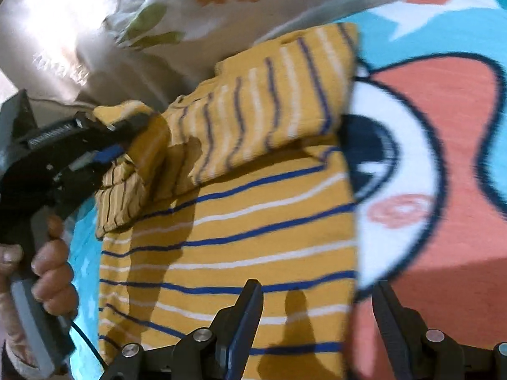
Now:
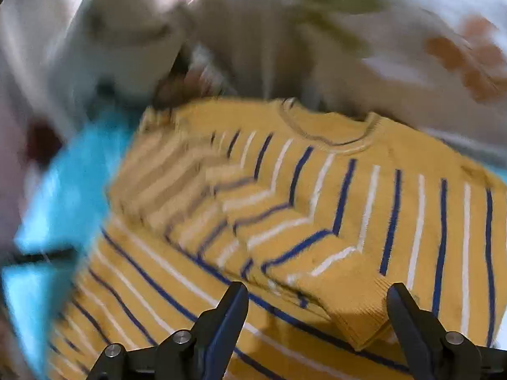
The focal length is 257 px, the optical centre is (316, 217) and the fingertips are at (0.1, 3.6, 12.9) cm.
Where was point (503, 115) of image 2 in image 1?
out of view
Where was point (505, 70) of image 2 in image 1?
out of view
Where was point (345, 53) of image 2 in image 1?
[174, 45]
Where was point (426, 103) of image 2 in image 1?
[235, 30]
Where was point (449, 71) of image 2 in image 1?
[224, 2]
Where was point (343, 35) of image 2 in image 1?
[164, 37]
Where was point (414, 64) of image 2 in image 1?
[206, 17]
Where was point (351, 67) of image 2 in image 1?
[184, 48]
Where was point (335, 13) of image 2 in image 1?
[151, 30]
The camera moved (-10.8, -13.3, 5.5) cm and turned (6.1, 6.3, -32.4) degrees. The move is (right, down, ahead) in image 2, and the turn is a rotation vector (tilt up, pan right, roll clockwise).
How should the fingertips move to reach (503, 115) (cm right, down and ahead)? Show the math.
Same point in image 1: out of view, so can't triangulate
Depth ≈ 19.3 cm
Right of the camera ≈ 18.8 cm
Down from the camera ≈ -10.3 cm
From the fingertips = (right, down, depth) - fingertips = (18.8, -10.3, 19.3) - (0.1, 3.6, 12.9) = (18.7, -13.9, 6.4) cm
Between the fingers? no
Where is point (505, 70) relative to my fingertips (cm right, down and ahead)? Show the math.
Same point in image 1: out of view, so can't triangulate
Depth ≈ 15.2 cm
Right of the camera ≈ 16.8 cm
Down from the camera ≈ -13.2 cm
From the fingertips = (right, down, depth) - fingertips = (16.8, -13.2, 15.2) - (0.1, 3.6, 12.9) = (16.7, -16.8, 2.3) cm
Between the fingers? no
